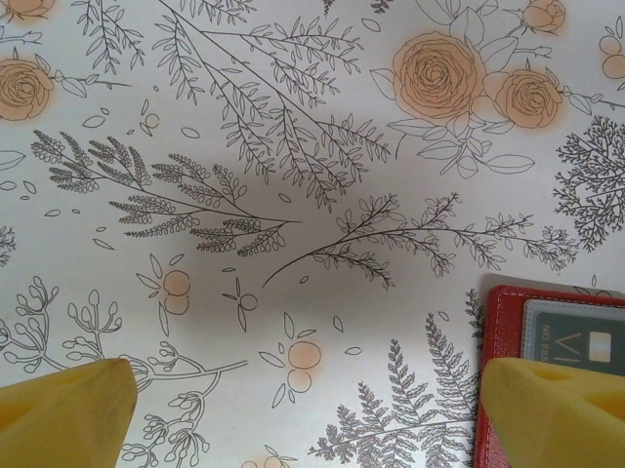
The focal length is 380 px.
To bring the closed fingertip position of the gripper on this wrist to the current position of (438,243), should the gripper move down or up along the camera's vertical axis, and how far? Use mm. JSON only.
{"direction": "up", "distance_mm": 31}

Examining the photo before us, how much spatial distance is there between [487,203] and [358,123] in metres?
0.063

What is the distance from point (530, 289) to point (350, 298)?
0.238ft

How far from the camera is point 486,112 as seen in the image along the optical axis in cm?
16.2

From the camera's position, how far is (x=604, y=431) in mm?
62

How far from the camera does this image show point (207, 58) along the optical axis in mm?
160

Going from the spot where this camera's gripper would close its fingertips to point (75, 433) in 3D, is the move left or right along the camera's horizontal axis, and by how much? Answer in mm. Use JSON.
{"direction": "left", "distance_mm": 45}

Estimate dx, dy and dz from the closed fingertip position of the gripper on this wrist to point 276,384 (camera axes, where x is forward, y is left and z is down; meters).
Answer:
(0.055, 0.017, 0.025)

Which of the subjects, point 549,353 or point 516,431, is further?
point 549,353

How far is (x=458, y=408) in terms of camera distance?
151 mm

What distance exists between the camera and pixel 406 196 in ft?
0.516

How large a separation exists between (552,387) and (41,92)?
0.201 meters

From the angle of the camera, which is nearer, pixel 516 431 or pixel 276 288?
pixel 516 431

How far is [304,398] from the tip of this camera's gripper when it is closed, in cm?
6.3

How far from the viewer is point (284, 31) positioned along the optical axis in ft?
0.531

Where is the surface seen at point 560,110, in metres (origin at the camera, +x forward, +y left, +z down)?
(0.163, -0.106, -0.054)

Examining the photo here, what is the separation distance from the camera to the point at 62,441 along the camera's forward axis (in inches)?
2.54

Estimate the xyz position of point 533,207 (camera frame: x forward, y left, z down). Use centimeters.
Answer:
(15.9, -9.2, -1.2)

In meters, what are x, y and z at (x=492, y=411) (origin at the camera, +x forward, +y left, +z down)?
(0.094, -0.044, 0.044)

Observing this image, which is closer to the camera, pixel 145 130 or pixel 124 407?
pixel 124 407

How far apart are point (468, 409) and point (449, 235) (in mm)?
70

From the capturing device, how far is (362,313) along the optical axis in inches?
6.01

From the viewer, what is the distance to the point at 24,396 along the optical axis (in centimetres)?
6.8

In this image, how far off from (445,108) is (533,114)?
39mm

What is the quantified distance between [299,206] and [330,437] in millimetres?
92
